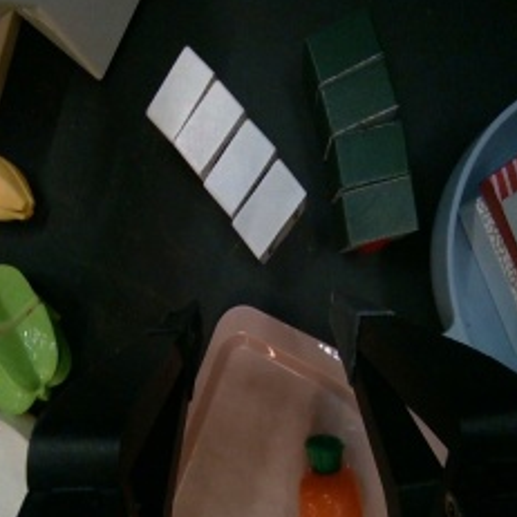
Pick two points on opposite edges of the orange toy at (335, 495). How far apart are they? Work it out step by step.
True size ≈ 3.0 cm
Opposite edges: (301, 495), (359, 495)
Apparent size = 359 - 301 = 58 px
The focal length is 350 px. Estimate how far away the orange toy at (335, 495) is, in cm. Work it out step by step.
Depth = focal length * true size / apparent size = 350 * 3.0 / 58 = 18.1 cm
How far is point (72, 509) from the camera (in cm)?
6.7
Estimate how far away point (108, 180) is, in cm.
23.2
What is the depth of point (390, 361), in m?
0.097
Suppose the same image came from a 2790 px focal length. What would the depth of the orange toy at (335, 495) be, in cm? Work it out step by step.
Depth = focal length * true size / apparent size = 2790 * 3.0 / 58 = 144.3 cm
